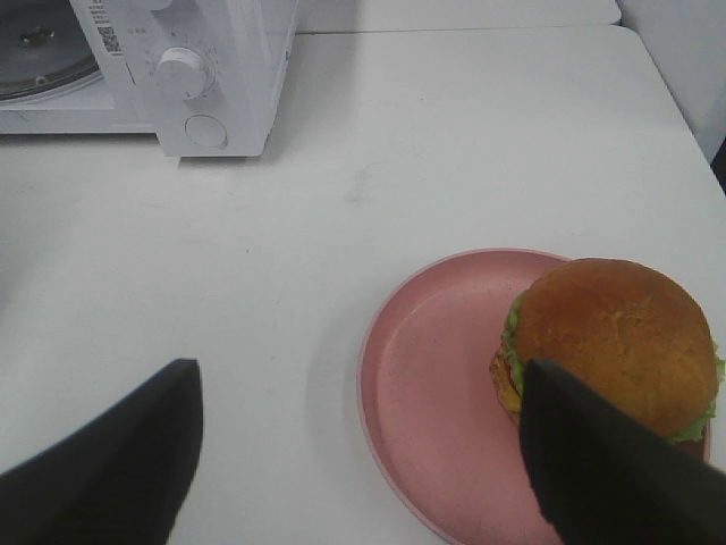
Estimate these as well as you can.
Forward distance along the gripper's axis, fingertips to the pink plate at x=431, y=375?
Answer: 222 mm.
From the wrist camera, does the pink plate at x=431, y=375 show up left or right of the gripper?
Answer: Right.
